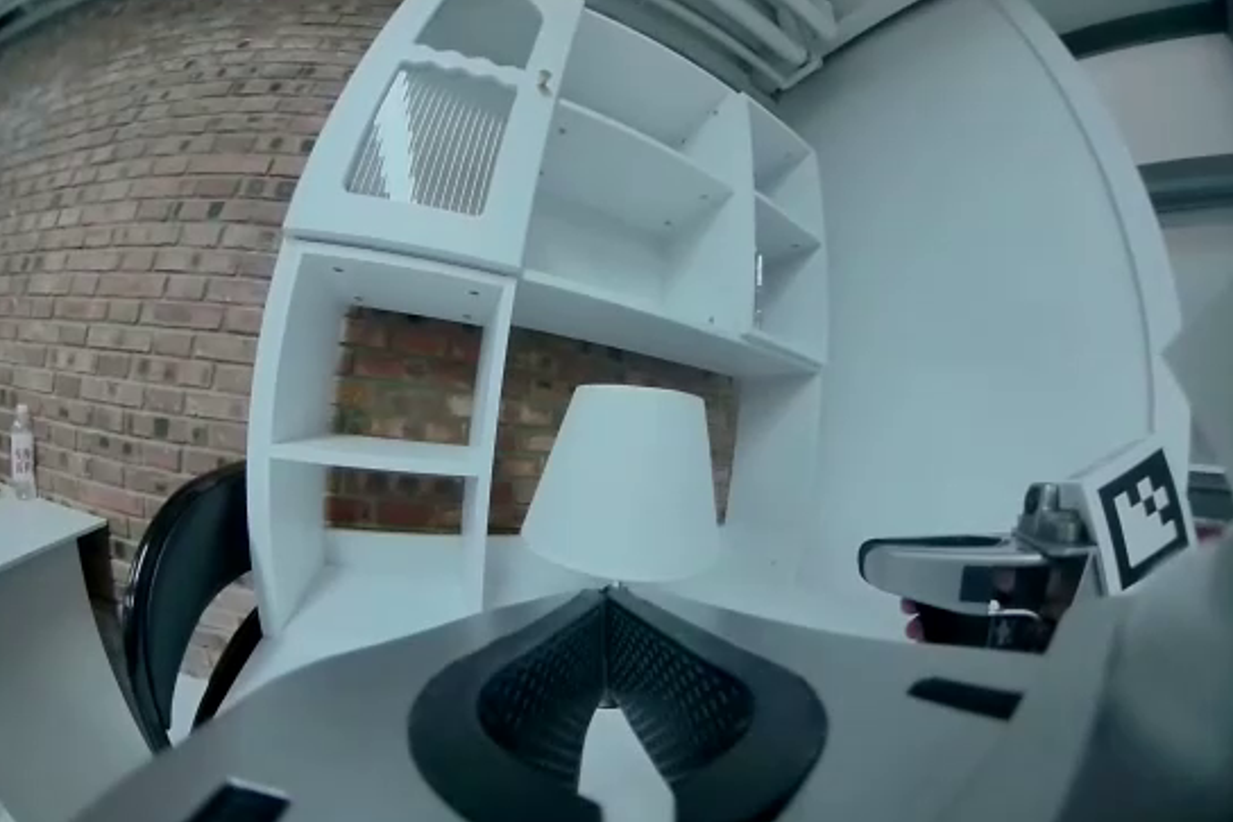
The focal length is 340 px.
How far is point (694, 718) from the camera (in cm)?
6.2
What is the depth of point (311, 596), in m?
0.387
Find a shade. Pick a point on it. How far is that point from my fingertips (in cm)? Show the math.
Where the fingertips would meet: pixel (616, 569), depth ≈ 11.0 cm
Shade: pixel (622, 503), depth ≈ 28.3 cm
Forward = object depth - fingertip depth = 28.3 - 11.0 = 17.3 cm
Right of the fingertips ≈ 1.6 cm
Down from the fingertips ≈ 2.4 cm
Straight-line distance = √(forward² + right² + down²) = √(17.3² + 1.6² + 2.4²) = 17.5 cm
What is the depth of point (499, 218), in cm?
38.5
